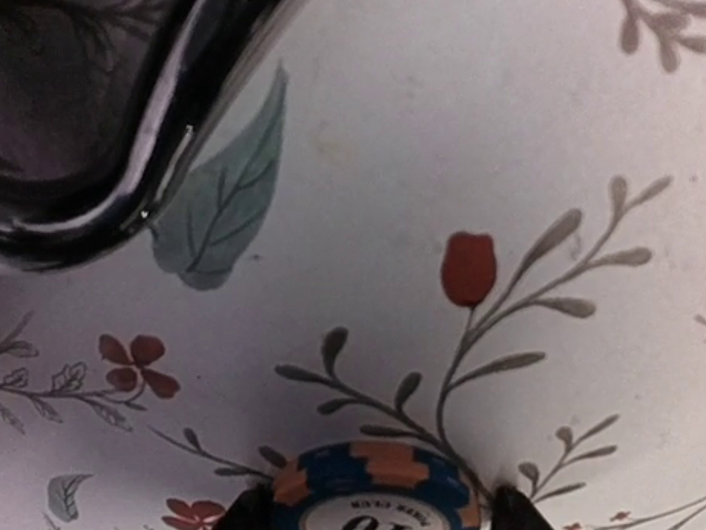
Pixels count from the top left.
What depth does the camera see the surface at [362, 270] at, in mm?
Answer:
approximately 67 mm
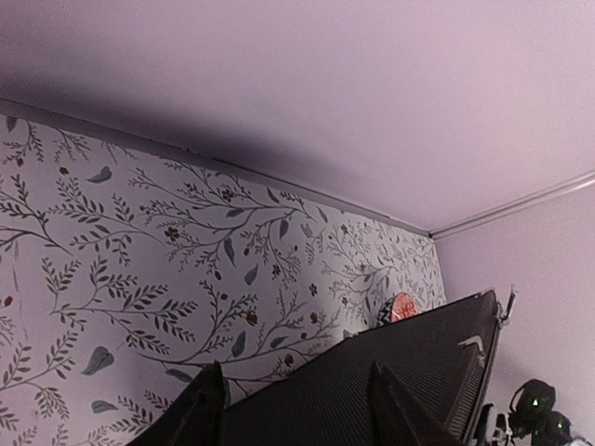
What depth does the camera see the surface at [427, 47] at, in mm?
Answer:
approximately 250 mm
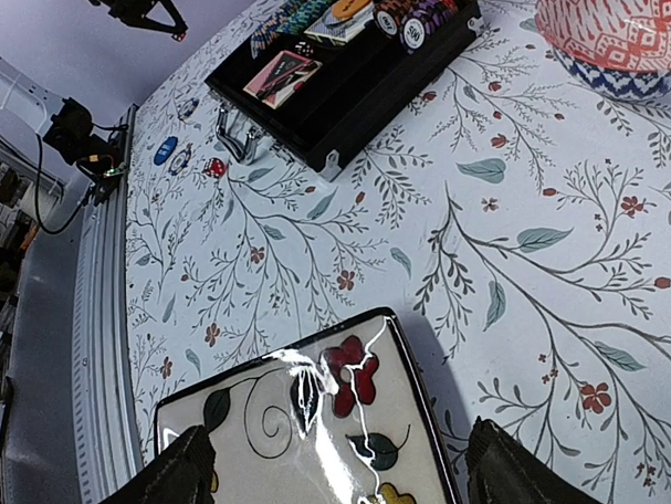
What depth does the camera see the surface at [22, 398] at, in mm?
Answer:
approximately 469 mm
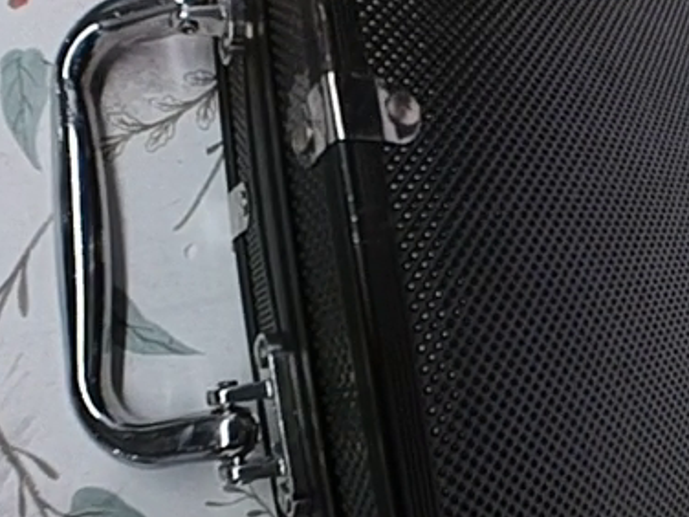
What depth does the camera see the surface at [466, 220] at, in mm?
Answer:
approximately 97 mm
